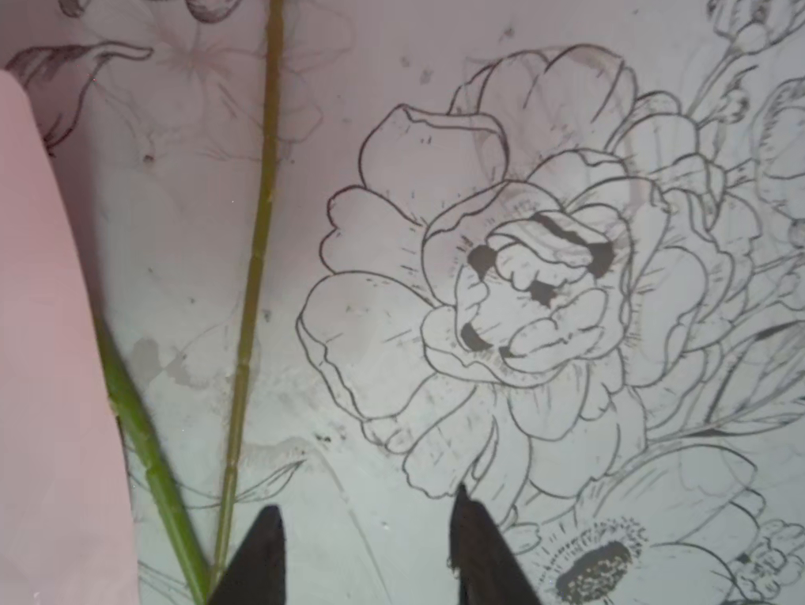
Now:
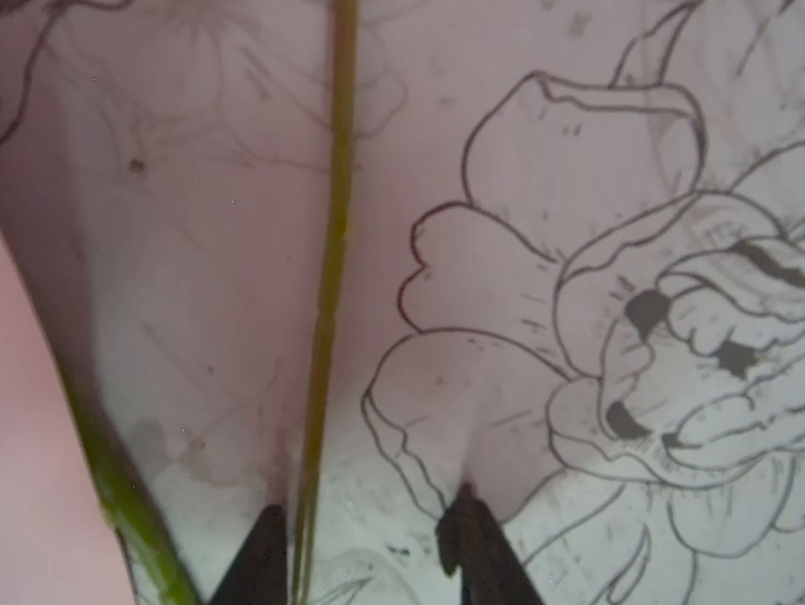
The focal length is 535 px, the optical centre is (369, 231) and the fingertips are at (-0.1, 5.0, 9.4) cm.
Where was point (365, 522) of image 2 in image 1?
[298, 416]
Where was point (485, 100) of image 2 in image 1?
[372, 121]
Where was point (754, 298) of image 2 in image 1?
[549, 252]
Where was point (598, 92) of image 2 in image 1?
[440, 117]
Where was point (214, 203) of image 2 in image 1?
[198, 184]
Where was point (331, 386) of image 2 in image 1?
[271, 311]
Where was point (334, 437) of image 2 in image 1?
[276, 350]
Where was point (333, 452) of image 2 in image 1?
[275, 362]
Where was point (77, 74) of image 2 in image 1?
[113, 99]
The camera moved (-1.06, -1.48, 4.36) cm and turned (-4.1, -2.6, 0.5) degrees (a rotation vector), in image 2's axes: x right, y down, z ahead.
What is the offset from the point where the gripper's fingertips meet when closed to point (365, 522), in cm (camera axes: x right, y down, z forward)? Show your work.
Same point in image 1: (298, 416)
Lens distortion: small
Without the rotation = (298, 416) rotated by (4.1, 2.6, -0.5) degrees = (325, 374)
Parallax in y = 374 - 522 = -148 px
Pixels from centre = 374 - 231 = 143 px
Depth = (focal length · move down - pixels from centre · move ahead) / parallax = (535 · (-1.48) - 143 · 4.36) / (-148) = (-791.8 - 623.48) / (-148) = -1415.28 / (-148) = 9.6 cm
Right of the camera ≈ -0.1 cm
Down from the camera ≈ 4.9 cm
Offset = (right, down, depth) - fingertips = (-0.1, 4.9, 9.6) - (-0.1, 5.0, 9.4) = (0.0, -0.1, 0.2) cm
Between the fingers? yes
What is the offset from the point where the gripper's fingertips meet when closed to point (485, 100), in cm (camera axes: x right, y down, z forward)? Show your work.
Same point in image 1: (372, 121)
Lens distortion: small
Without the rotation = (372, 121) rotated by (4.1, 2.6, -0.5) degrees = (395, 80)
Parallax in x = 395 - 485 = -90 px
Pixels from centre = 395 - 369 = 26 px
Depth = (focal length · move right - pixels from centre · move ahead) / parallax = (535 · (-1.06) - 26 · 4.36) / (-90) = (-567.1 - 113.36) / (-90) = -680.46 / (-90) = 7.6 cm
Right of the camera ≈ 1.6 cm
Down from the camera ≈ -1.7 cm
Offset = (right, down, depth) - fingertips = (1.6, -1.7, 7.6) - (-0.1, 5.0, 9.4) = (1.7, -6.7, -1.8) cm
Between the fingers? no
